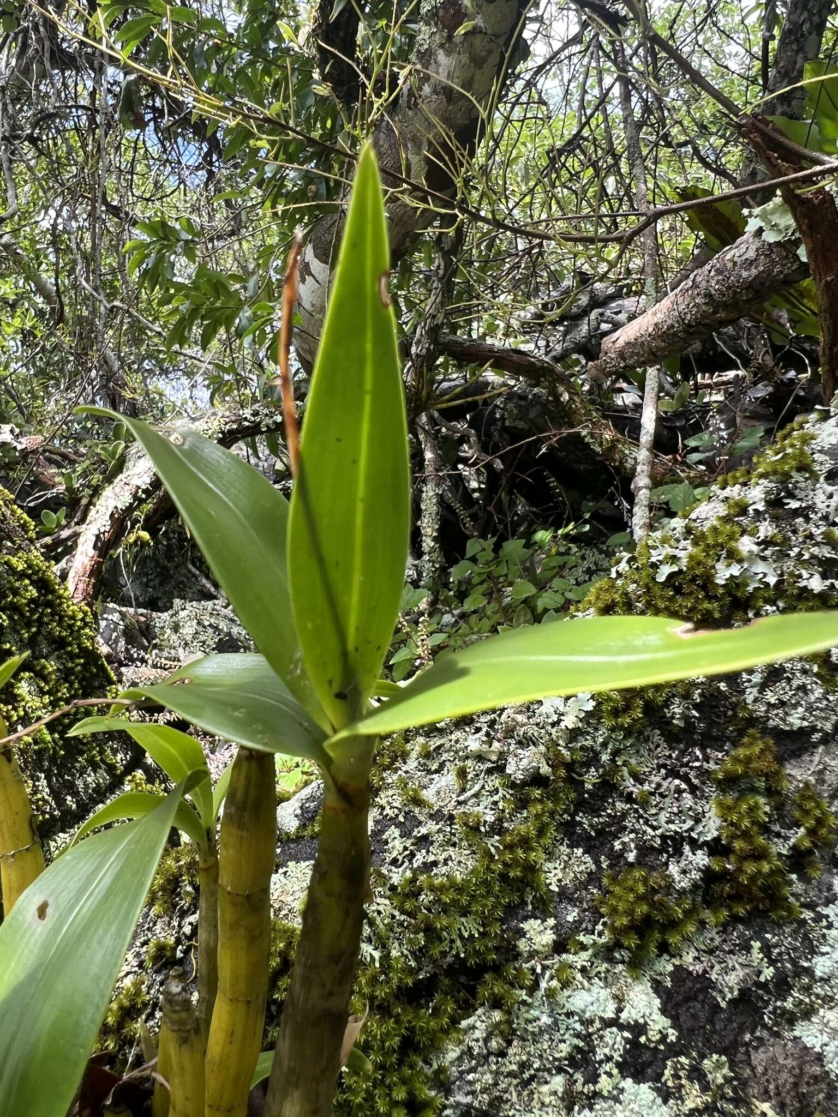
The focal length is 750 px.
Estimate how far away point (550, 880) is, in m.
0.336
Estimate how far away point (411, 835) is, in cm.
37.0
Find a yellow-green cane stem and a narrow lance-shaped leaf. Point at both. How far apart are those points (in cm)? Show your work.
Yellow-green cane stem: at (207, 937), depth ≈ 26.0 cm
Narrow lance-shaped leaf: at (351, 473), depth ≈ 18.6 cm
Difference in the image plane ≈ 16.2 cm
Depth difference = 26.0 − 18.6 = 7.4 cm
Distance = √(difference in the image plane² + depth difference²) = √(16.2² + 7.4²) = 17.8 cm
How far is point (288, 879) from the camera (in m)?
0.373
